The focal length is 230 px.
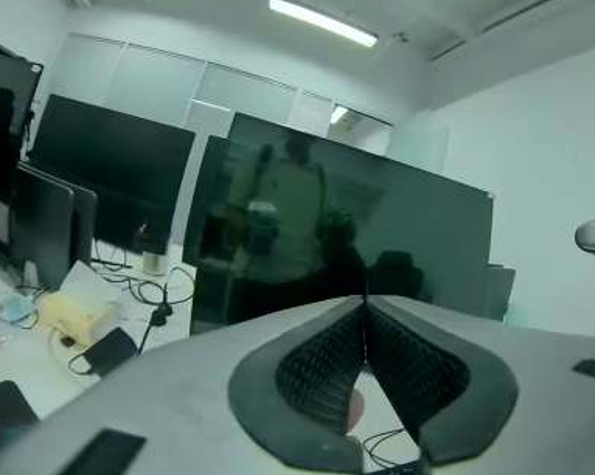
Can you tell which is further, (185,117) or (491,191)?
(185,117)

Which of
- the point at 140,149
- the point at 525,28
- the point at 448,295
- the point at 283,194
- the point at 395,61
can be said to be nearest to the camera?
the point at 283,194

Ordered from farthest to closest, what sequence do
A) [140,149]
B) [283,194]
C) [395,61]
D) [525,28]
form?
1. [395,61]
2. [525,28]
3. [140,149]
4. [283,194]

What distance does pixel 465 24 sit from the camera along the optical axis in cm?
152.9

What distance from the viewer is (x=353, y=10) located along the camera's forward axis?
202.1cm

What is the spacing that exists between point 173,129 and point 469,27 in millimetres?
3315

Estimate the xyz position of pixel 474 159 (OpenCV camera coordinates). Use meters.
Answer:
(1.567, -0.650, 1.617)

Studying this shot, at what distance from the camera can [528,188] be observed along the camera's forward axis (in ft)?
3.594

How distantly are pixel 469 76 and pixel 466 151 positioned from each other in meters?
1.045

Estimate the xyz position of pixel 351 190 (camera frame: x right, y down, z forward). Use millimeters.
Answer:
(88, -77, 373)

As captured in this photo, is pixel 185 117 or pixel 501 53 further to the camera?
pixel 185 117

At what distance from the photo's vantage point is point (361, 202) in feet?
1.241

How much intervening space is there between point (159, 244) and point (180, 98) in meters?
2.562

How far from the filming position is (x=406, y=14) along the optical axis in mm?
1803

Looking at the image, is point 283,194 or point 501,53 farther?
point 501,53

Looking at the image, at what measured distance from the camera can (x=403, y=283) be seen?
40.8 cm

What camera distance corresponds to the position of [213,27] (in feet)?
7.152

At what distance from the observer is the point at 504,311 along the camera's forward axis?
0.598 m

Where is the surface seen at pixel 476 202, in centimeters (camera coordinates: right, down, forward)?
(40.2, -6.3, 43.0)

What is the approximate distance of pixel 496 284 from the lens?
1.883 feet

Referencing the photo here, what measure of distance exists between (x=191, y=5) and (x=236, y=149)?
11.370 ft

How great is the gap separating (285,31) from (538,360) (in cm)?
342.5

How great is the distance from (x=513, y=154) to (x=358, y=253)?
1836 mm
